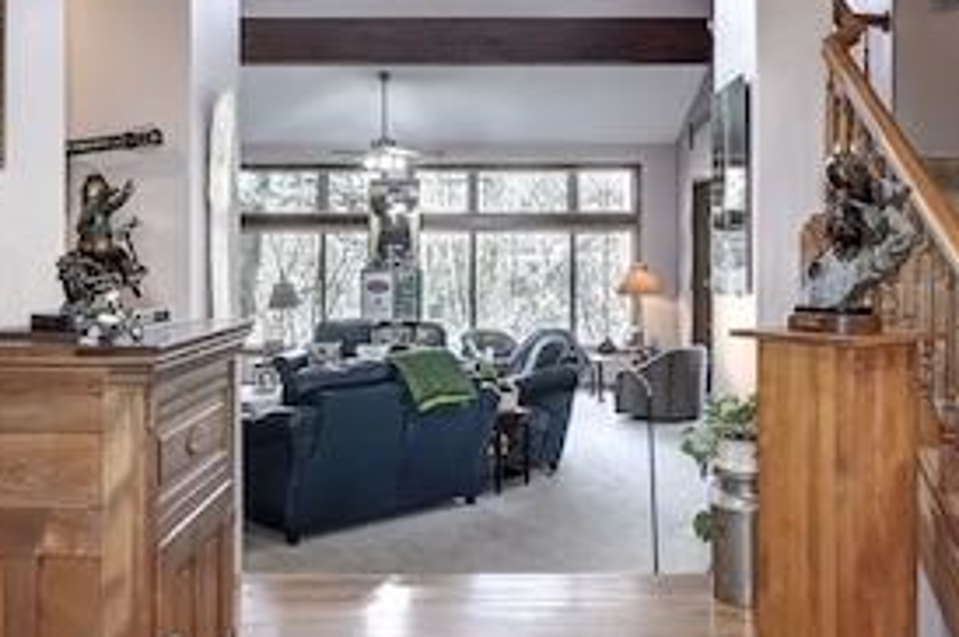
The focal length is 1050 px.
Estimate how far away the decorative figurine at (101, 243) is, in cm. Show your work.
Edges: (99, 172), (99, 333)
True size ≈ 34.2 cm
Size in the image = 333 - 172 = 161 px
Distance from the camera = focal length · true size / size in the image = 1050 · 34.2 / 161 = 223.0 cm
